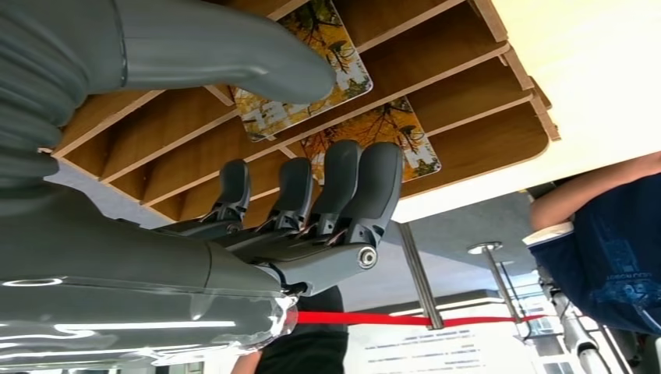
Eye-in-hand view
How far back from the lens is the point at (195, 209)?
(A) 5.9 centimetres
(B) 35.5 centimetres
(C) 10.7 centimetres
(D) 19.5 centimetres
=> (D)
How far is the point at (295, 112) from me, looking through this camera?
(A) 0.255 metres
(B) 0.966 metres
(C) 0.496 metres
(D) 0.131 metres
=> (D)
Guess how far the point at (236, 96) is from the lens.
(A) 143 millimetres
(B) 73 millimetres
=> (A)
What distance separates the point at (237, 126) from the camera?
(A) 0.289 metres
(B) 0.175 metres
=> (B)
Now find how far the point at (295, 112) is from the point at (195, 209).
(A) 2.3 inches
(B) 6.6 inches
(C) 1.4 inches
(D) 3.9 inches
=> (D)
